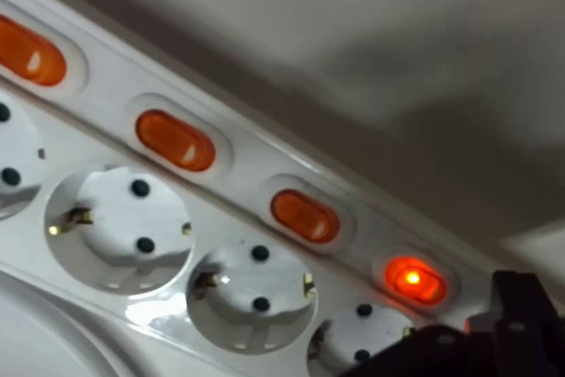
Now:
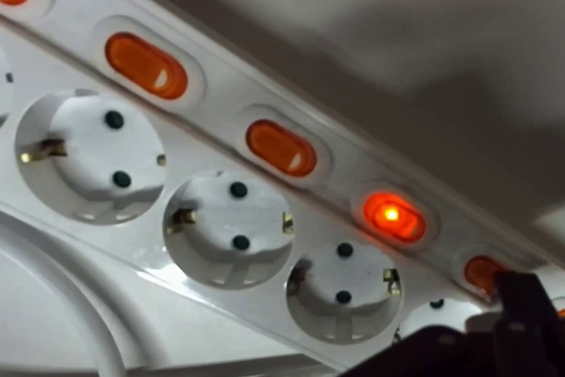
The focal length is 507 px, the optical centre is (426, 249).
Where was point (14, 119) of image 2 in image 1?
[44, 194]
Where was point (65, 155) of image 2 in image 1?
[91, 223]
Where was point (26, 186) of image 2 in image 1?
[54, 258]
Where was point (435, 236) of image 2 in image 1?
[455, 298]
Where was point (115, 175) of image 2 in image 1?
[139, 241]
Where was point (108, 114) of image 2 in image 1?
[135, 183]
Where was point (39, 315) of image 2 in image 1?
[57, 376]
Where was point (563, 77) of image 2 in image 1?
out of view
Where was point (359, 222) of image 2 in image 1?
[380, 286]
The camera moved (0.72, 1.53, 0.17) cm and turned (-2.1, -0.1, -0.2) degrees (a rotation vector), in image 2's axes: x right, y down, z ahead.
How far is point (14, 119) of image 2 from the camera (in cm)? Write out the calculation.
Same point in image 1: (44, 194)
Lens distortion: small
Without the rotation = (44, 194) rotated by (2.1, 0.1, 0.2) degrees = (44, 174)
Parallax in y = 174 - 119 = 55 px
Pixels from centre = 174 - 249 = -75 px
Depth = (focal length * move down - pixels from centre * move ahead) / parallax = (507 * 1.53 - (-75) * 0.17) / 55 = (775.71 - (-12.75)) / 55 = 788.46 / 55 = 14.3 cm
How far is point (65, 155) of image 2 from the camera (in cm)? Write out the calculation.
Same point in image 1: (91, 223)
Lens distortion: small
Without the rotation = (91, 223) rotated by (2.1, 0.1, 0.2) degrees = (92, 203)
Parallax in y = 203 - 155 = 48 px
Pixels from centre = 203 - 249 = -46 px
Depth = (focal length * move down - pixels from centre * move ahead) / parallax = (507 * 1.53 - (-46) * 0.17) / 48 = (775.71 - (-7.82)) / 48 = 783.53 / 48 = 16.3 cm
